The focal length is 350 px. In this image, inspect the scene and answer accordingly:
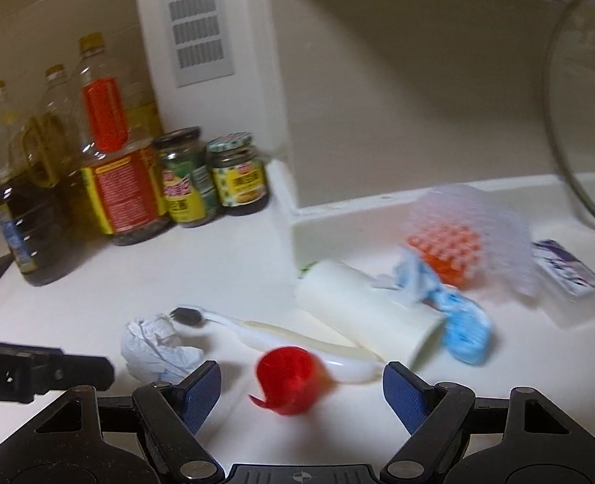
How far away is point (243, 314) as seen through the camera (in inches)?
11.19

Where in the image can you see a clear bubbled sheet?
(473, 235)

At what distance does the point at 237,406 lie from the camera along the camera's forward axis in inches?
7.97

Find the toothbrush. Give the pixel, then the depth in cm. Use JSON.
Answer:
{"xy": [284, 336], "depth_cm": 23.6}

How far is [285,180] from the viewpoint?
0.354 meters

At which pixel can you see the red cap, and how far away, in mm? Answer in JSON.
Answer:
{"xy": [288, 379], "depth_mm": 196}

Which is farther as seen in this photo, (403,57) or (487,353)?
(403,57)

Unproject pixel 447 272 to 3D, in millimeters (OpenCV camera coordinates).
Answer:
(105, 19, 232)

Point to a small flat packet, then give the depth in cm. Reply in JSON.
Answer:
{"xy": [567, 270], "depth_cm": 22.3}

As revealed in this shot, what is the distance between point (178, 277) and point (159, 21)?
1.147ft

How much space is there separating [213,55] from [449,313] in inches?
16.94

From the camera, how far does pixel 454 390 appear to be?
0.084 metres

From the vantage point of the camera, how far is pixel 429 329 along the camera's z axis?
19.6 centimetres

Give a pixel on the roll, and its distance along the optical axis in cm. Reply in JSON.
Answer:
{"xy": [364, 315], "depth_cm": 22.5}

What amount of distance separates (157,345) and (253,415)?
7.6cm

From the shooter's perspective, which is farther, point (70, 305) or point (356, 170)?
point (70, 305)

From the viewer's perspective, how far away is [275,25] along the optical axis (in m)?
0.233

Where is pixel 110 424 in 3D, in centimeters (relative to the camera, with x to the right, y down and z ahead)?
(-4.9, 4.6, 7.4)

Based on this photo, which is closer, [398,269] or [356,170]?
[398,269]

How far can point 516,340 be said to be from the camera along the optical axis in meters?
0.212

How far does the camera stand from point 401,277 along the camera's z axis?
23.4cm

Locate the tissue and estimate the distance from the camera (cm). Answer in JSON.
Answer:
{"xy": [158, 346], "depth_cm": 21.0}

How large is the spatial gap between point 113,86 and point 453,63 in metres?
0.377
